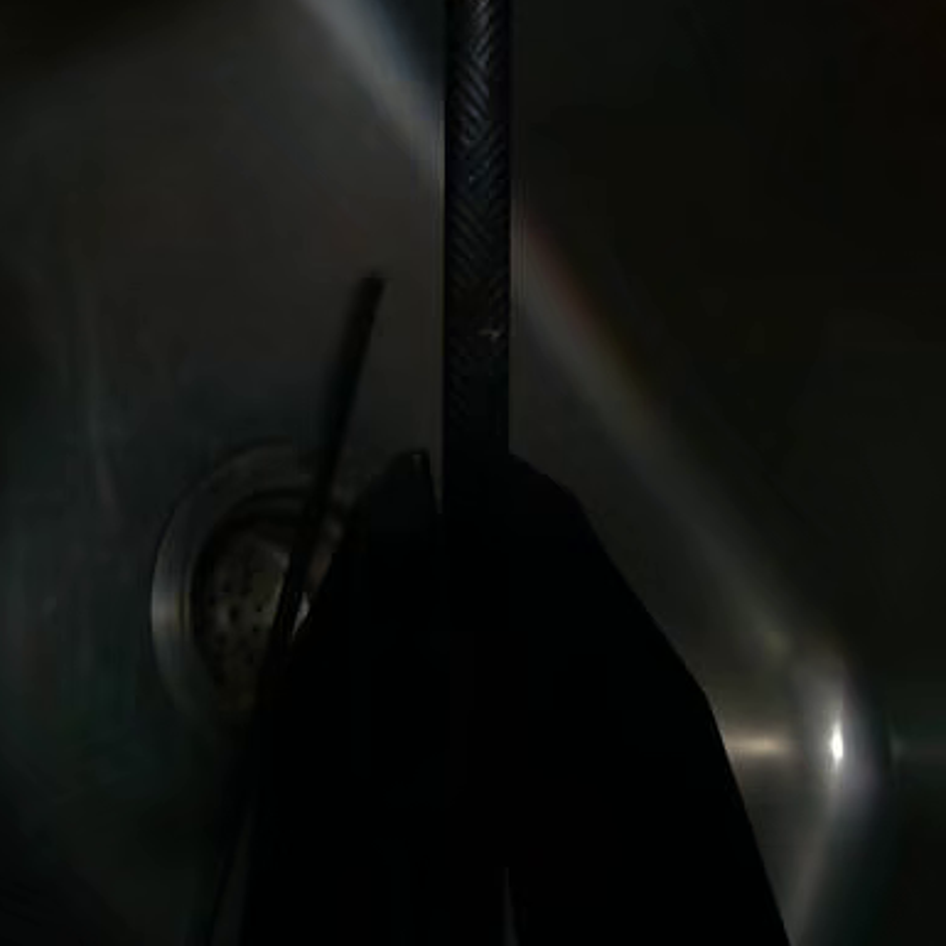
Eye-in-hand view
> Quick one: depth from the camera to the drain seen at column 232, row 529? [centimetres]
30.1 cm
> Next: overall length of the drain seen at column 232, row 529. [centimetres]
7.8 cm
